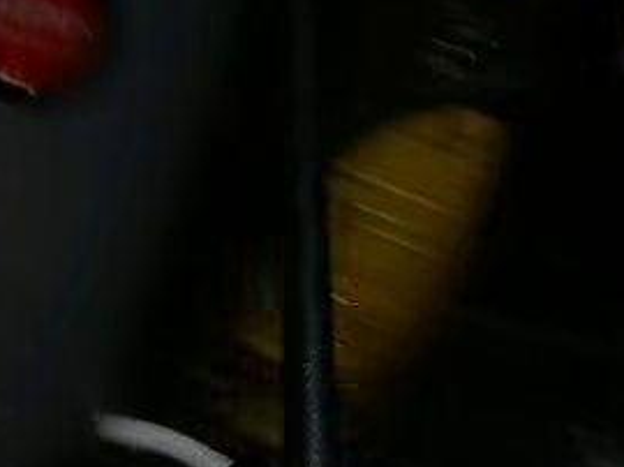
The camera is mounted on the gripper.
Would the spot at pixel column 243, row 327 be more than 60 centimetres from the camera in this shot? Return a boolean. False
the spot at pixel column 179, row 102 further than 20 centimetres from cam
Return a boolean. True
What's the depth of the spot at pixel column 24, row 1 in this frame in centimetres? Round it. 25 centimetres.
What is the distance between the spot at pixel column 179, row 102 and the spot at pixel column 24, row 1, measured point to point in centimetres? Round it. 5 centimetres.
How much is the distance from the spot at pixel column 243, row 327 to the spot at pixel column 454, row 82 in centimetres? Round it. 13 centimetres.
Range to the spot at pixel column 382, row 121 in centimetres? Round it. 38 centimetres.
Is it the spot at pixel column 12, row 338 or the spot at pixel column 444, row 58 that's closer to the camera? The spot at pixel column 12, row 338.
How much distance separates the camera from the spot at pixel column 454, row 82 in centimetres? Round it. 37 centimetres.
